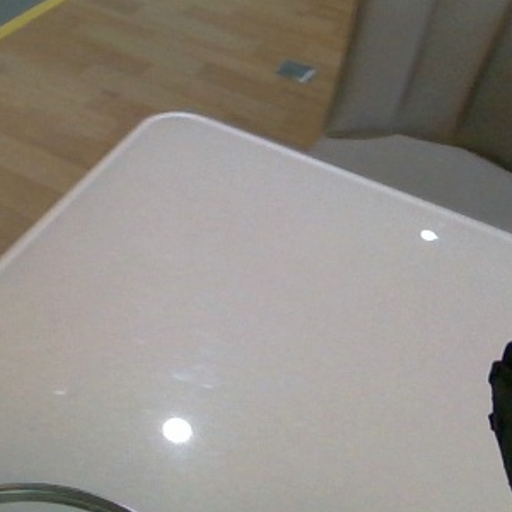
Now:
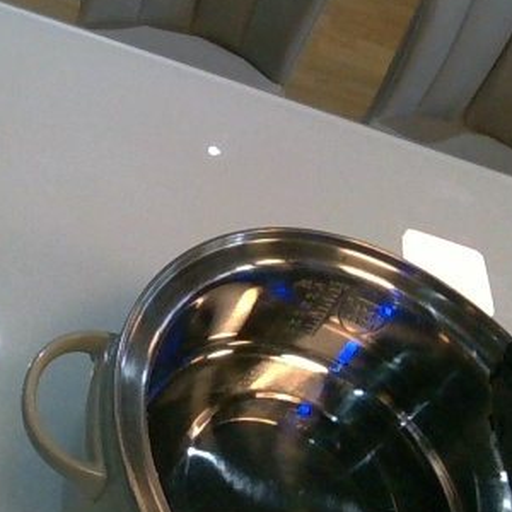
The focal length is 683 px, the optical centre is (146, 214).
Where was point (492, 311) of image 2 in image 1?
out of view
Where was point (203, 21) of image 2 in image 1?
[470, 132]
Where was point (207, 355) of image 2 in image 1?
out of view
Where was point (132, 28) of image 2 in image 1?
[383, 137]
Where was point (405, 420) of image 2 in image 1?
out of view
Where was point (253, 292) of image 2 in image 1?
out of view
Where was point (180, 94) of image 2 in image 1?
[500, 276]
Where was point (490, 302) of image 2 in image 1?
out of view
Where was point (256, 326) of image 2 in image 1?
out of view
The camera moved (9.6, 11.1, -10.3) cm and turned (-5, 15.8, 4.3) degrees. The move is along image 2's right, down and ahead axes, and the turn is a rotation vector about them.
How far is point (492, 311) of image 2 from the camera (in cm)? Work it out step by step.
In image 1: out of view, so can't triangulate
Depth by eye ≈ 60.6 cm
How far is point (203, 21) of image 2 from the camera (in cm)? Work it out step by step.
In image 1: (470, 132)
Lens distortion: small
With the camera's turn undone = (470, 132) rotated by (5, -15.8, -4.3) degrees = (256, 64)
Disparity in x = 256 − 203 = 53 px
Pixels from centre = 256 − 146 = 110 px
Depth = (focal length × move right − pixels from centre × move ahead) ÷ disparity = (683 × 9.6 − 110 × (-10.3)) ÷ 53 = (6556.8 − (-1133)) ÷ 53 = 7689.8 ÷ 53 = 145.1 cm
